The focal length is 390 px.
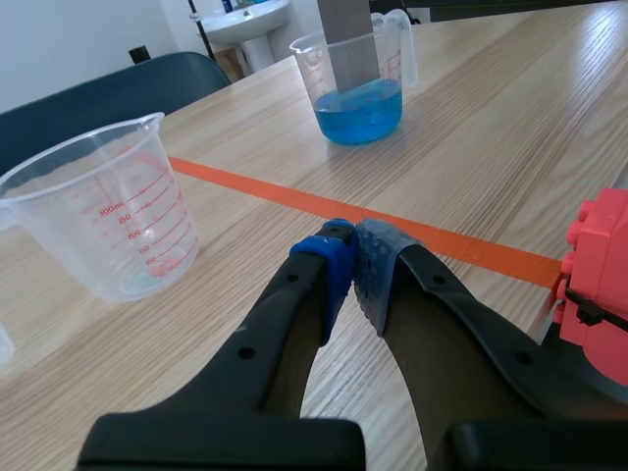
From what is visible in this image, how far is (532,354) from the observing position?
7.9 centimetres

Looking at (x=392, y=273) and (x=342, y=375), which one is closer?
(x=392, y=273)

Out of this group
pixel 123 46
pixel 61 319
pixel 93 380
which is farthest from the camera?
pixel 123 46

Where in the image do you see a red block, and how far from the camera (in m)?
(599, 285), 0.146 m

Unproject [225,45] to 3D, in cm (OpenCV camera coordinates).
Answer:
(-55.6, -118.7, 230.9)

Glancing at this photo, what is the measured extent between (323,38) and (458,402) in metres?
0.34

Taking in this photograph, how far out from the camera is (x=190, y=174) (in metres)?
0.39

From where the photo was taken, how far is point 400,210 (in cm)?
24.6

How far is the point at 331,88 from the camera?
310mm

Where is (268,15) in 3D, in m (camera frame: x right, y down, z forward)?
(-0.270, -1.250, 2.104)

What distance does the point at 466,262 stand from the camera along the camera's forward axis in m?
0.20

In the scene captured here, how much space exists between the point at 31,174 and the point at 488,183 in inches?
11.03

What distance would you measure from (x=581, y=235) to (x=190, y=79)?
0.68 m

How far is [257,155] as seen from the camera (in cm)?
38.1

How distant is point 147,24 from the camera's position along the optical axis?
6.533 ft

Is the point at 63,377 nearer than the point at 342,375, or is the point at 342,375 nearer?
the point at 342,375

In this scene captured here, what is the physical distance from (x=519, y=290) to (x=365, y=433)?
9.3 centimetres

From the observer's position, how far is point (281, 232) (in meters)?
0.26

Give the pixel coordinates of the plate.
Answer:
[346,41]
